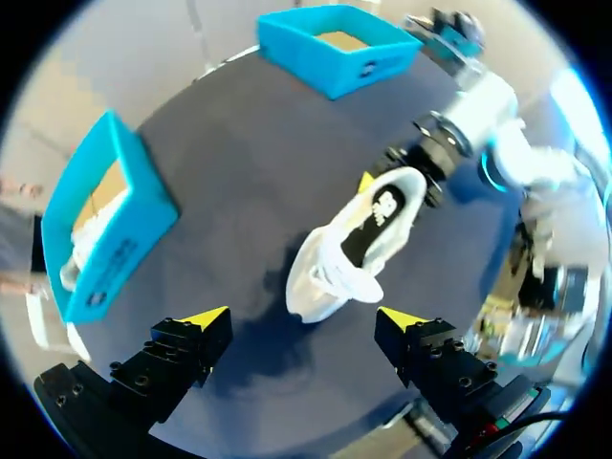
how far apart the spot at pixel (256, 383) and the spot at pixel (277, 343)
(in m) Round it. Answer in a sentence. The distance from the spot at pixel (256, 383) to the spot at pixel (277, 343) is 0.10 m.
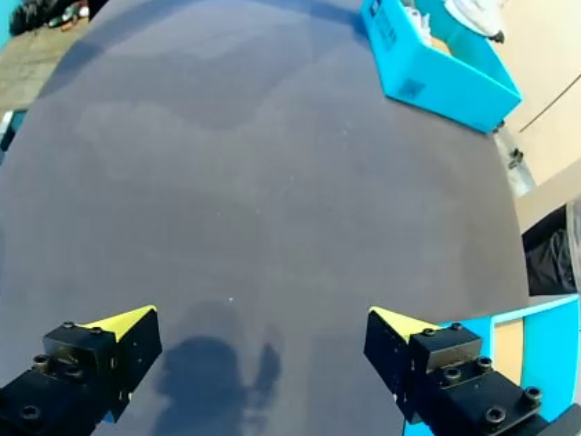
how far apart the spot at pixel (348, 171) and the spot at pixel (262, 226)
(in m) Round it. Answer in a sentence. The distance from the spot at pixel (348, 171) to the spot at pixel (262, 226) is 0.15 m.
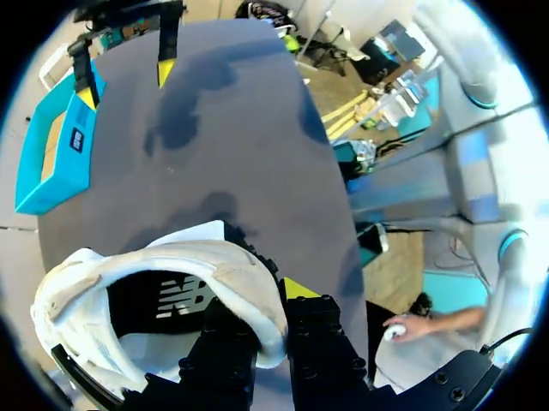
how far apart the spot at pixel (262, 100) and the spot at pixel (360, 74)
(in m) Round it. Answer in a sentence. The distance from the spot at pixel (262, 100) to the spot at pixel (360, 74) is 2.32 m.
